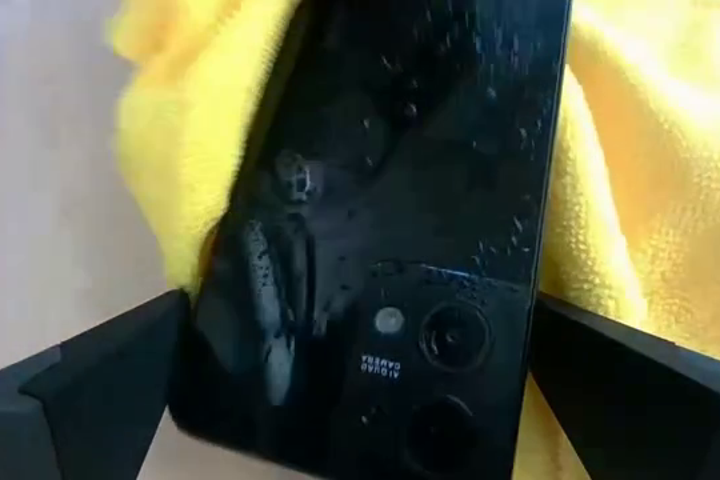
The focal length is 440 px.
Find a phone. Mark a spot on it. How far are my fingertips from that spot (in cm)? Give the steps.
Where the fingertips would meet: pixel (366, 313), depth ~ 10.9 cm
Phone: pixel (351, 367), depth ~ 8.8 cm
Forward = object depth - fingertip depth = 8.8 - 10.9 = -2.1 cm
Right of the fingertips ~ -0.5 cm
Down from the fingertips ~ 0.7 cm
Total distance = sqrt(forward**2 + right**2 + down**2) = sqrt((-2.1)**2 + (-0.5)**2 + 0.7**2) = 2.3 cm
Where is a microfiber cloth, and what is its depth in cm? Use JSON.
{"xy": [648, 246], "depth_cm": 11.2}
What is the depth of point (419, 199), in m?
0.092
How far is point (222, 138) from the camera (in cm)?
10.2
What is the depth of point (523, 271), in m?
0.086
